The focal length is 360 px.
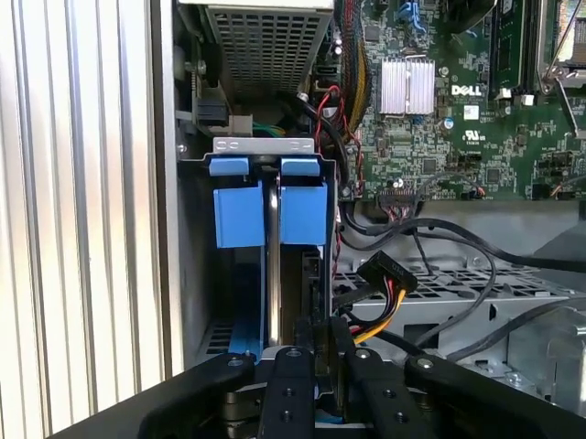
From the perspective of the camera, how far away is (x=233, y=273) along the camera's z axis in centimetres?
31.0

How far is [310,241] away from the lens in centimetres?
16.4

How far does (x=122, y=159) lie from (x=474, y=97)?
0.304m

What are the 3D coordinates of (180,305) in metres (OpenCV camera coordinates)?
(-0.048, 0.034, 0.152)

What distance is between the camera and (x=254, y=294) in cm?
30.5

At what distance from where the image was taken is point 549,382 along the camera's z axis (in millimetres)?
202

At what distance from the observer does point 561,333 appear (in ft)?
0.631

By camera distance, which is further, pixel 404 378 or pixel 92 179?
pixel 92 179

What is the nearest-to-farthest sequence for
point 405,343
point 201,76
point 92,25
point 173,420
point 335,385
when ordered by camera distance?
point 173,420 < point 335,385 < point 201,76 < point 405,343 < point 92,25

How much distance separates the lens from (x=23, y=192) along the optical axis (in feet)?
0.987

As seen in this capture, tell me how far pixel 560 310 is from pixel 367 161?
168mm

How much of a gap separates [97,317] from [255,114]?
0.223m

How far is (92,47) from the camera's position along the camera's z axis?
296mm

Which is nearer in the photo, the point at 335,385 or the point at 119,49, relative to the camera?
the point at 335,385

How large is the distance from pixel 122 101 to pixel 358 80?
200mm

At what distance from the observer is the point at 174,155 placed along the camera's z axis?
5.69 inches

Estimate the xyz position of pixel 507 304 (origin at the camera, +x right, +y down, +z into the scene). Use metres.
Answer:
(0.141, 0.053, 0.237)

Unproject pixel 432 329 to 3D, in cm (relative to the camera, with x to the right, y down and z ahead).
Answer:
(8.9, 6.8, 23.0)

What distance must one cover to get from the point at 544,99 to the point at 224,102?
287mm

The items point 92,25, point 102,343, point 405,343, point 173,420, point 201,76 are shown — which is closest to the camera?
point 173,420

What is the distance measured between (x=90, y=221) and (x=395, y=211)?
0.260 metres

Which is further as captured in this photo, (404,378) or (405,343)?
(405,343)

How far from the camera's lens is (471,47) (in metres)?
0.299
